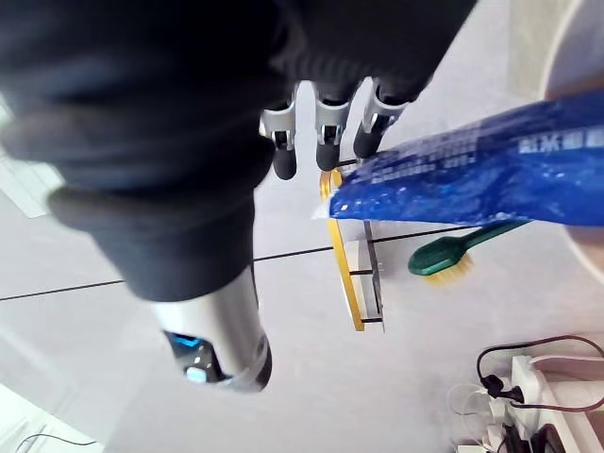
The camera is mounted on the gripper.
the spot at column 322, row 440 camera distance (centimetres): 102
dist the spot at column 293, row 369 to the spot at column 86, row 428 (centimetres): 105
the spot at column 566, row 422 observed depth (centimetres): 53
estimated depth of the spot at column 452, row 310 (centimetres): 61
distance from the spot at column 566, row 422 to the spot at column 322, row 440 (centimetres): 74
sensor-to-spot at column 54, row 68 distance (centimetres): 6
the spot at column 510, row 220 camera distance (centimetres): 17
